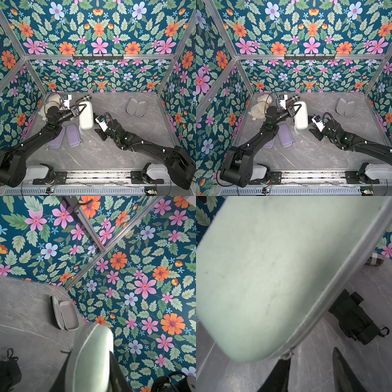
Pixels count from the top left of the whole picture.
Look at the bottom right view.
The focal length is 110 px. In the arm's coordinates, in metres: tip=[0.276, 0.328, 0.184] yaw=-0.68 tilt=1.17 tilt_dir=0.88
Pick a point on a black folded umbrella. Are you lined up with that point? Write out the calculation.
Black folded umbrella: at (353, 318)
Going straight down, the gripper lands at: (306, 375)
Offset right in the image ≈ 0.105 m
Offset up in the image ≈ 0.098 m
Image right, in the arm's axes = (cos(yaw), sin(yaw)) = (cos(-0.68), sin(-0.68)) = (0.778, -0.629)
Image up, in the arm's axes = (-sin(yaw), cos(yaw)) = (0.629, 0.778)
Move = offset right * image right + offset up * image up = 0.105 * (0.778, -0.629) + 0.098 * (0.629, 0.778) = (0.143, 0.010) m
Target = tip + move = (0.276, 0.328) + (0.143, 0.010) = (0.419, 0.338) m
Length of the move = sqrt(0.143^2 + 0.010^2) = 0.143 m
Lined up (within 0.02 m)? 0.143 >= 0.02, so no
